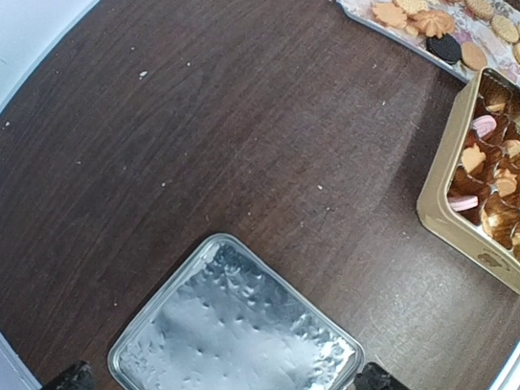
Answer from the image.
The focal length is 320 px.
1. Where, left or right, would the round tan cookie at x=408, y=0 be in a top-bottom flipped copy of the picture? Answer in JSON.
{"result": "right"}
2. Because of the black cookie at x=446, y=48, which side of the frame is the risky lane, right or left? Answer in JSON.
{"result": "right"}
